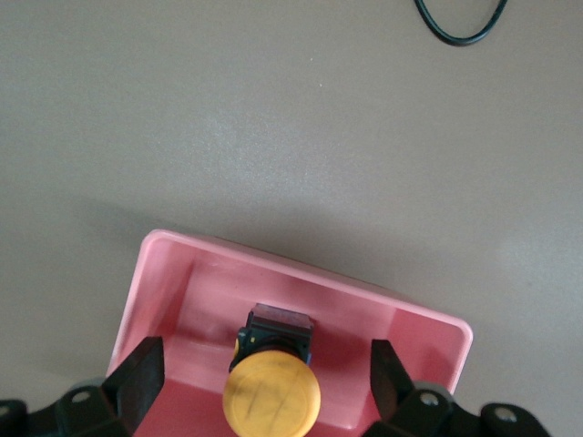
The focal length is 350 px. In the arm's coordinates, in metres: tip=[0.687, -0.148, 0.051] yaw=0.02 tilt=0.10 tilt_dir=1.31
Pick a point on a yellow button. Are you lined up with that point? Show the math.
Yellow button: at (271, 391)
Spot straight below the gripper: (270, 348)
Error right in the image ≈ 0.002 m
Error up in the image ≈ -0.007 m
Image right, in the arm's axes = (cos(yaw), sin(yaw)) = (cos(0.02), sin(0.02)) = (1.000, 0.020)
Image up, in the arm's axes = (-sin(yaw), cos(yaw)) = (-0.020, 1.000)
Move = error right · image right + error up · image up = 0.002 · (1.000, 0.020) + (-0.007) · (-0.020, 1.000) = (0.002, -0.007) m
Target = tip + move = (0.687, -0.148) + (0.002, -0.007) = (0.689, -0.155) m
Distance to move = √(0.002² + (-0.007)²) = 0.007 m
Lined up (within 0.02 m)? 0.007 < 0.02, so yes
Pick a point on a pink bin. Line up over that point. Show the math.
Pink bin: at (197, 286)
Spot straight below the gripper: (270, 348)
Error right in the image ≈ -0.046 m
Error up in the image ≈ 0.018 m
Image right, in the arm's axes = (cos(yaw), sin(yaw)) = (cos(0.02), sin(0.02)) = (1.000, 0.020)
Image up, in the arm's axes = (-sin(yaw), cos(yaw)) = (-0.020, 1.000)
Move = error right · image right + error up · image up = -0.046 · (1.000, 0.020) + 0.018 · (-0.020, 1.000) = (-0.046, 0.017) m
Target = tip + move = (0.687, -0.148) + (-0.046, 0.017) = (0.641, -0.131) m
Distance to move = √((-0.046)² + 0.017²) = 0.049 m
Lined up already (within 0.02 m)? 0.049 ≥ 0.02, so no
